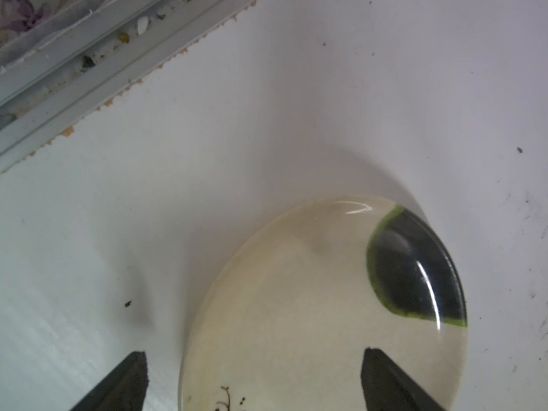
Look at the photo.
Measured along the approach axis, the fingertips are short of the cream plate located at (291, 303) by 3 cm.
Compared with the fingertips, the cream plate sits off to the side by 2 cm right.
